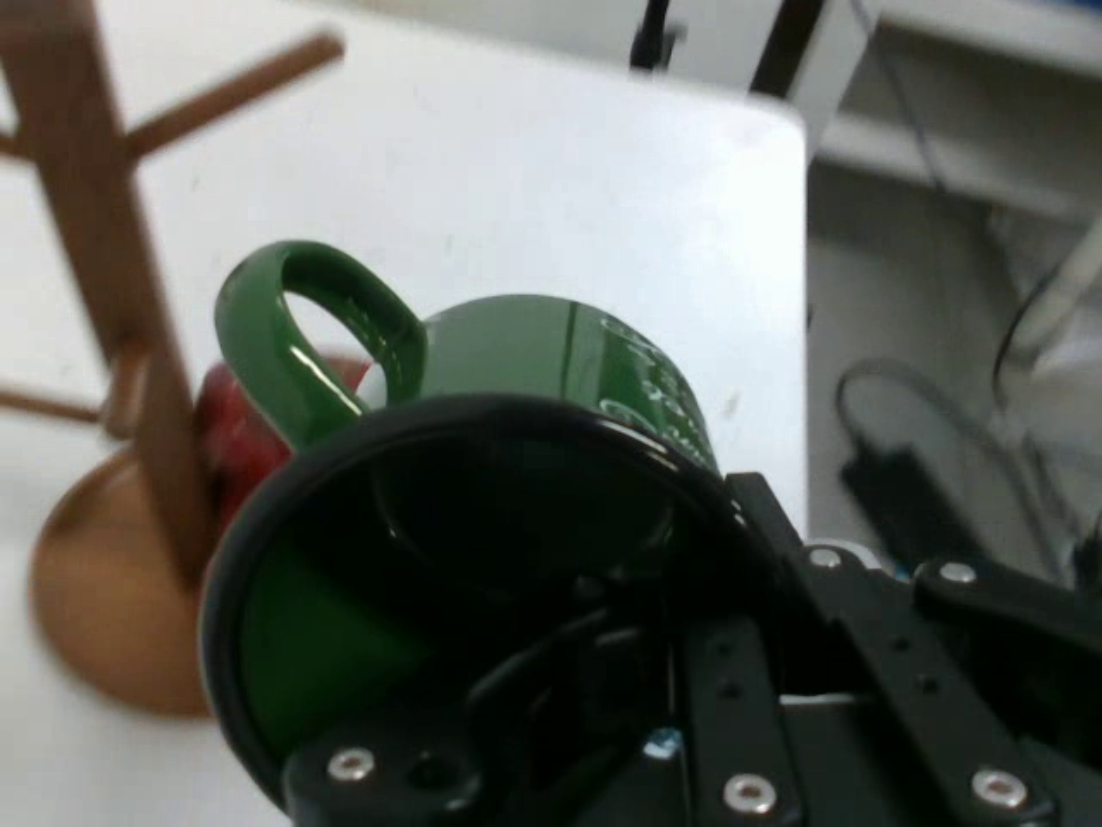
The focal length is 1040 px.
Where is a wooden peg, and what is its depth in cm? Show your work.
Pixel: (200, 111)
Opposite edges: (127, 147), (339, 39)
Size in pixels = sqrt((339 - 127)^2 + (147 - 39)^2) = 238 px
Physical size ≈ 6.2 cm
Distance from the camera = focal length * physical size / size in pixels = 1040 * 6.2 / 238 = 27.1 cm
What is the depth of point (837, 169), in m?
1.585
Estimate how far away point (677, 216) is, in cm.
66.0
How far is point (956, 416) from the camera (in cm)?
131.5
